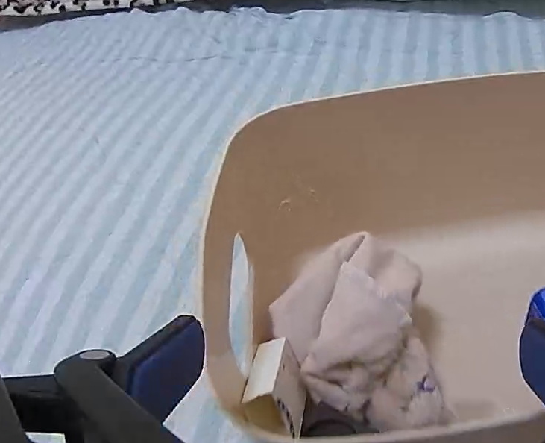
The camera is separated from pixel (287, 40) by 0.577 m.
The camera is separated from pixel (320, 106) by 0.303 m.
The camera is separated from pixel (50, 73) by 0.620 m.
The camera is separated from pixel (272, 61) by 0.559 m.
